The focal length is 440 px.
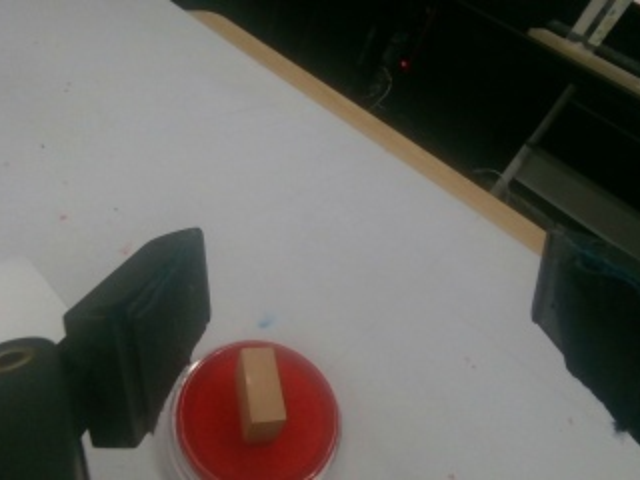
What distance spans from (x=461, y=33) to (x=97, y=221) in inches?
66.36

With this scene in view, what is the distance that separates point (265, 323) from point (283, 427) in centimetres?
7.1

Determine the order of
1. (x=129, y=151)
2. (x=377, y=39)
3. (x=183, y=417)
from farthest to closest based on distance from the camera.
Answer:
(x=377, y=39) → (x=129, y=151) → (x=183, y=417)

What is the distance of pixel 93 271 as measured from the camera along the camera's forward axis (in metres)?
0.248

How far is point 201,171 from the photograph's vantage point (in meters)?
0.345

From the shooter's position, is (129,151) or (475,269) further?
(475,269)

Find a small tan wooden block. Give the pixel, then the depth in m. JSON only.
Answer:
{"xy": [259, 393], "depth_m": 0.183}

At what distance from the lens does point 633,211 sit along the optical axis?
1436mm

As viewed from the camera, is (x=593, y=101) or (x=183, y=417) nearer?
(x=183, y=417)

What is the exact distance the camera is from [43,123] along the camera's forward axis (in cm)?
32.6

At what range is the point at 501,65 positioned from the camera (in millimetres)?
1543

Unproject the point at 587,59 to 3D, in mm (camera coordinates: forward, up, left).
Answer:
(1070, 461, -679)

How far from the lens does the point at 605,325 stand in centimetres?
7.4

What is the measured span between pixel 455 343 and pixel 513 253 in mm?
153

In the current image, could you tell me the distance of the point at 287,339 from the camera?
255 millimetres

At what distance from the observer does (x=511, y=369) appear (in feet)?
0.961

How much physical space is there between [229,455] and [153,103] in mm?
319

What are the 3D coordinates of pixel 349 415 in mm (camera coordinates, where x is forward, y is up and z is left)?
(232, -93, -16)
